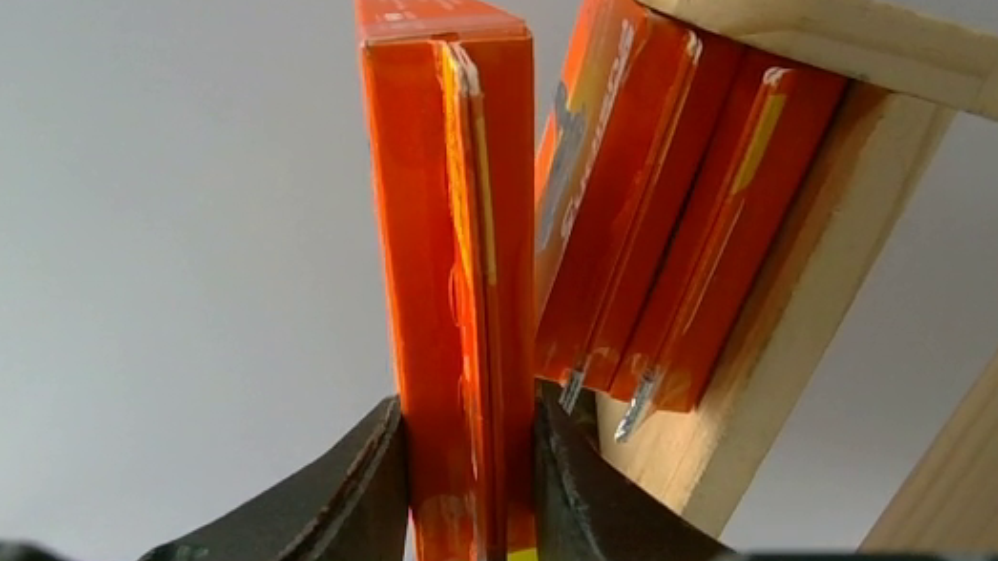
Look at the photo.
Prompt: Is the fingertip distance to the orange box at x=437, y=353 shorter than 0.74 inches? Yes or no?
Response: no

